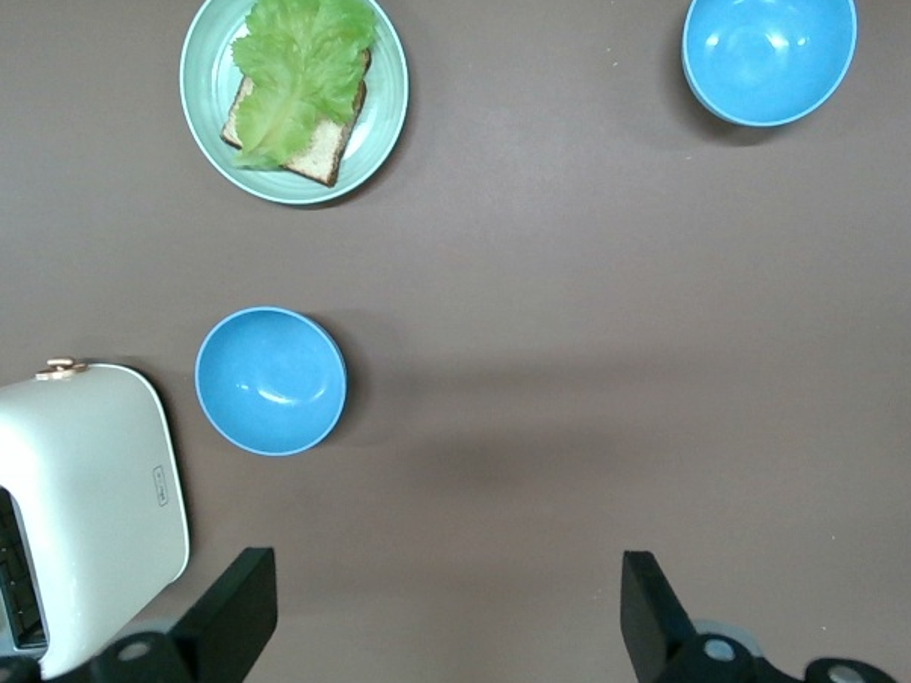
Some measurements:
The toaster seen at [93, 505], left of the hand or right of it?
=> Left
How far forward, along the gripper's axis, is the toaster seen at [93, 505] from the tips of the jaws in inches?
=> 11.2 in
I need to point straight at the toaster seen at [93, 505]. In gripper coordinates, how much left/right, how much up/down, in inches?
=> Left: 11.9 in / down: 3.6 in
